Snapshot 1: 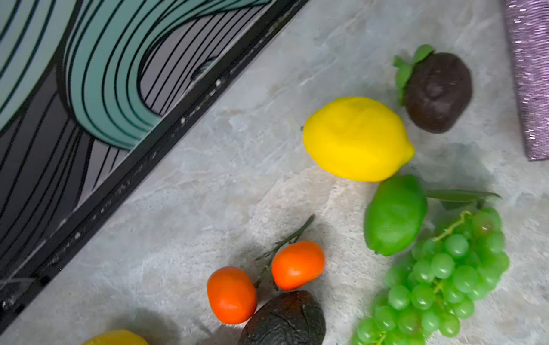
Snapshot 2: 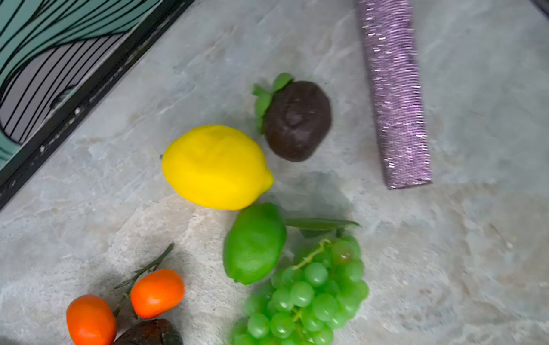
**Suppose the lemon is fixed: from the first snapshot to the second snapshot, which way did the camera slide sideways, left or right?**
Right

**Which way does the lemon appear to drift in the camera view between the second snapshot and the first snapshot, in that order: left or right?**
Right

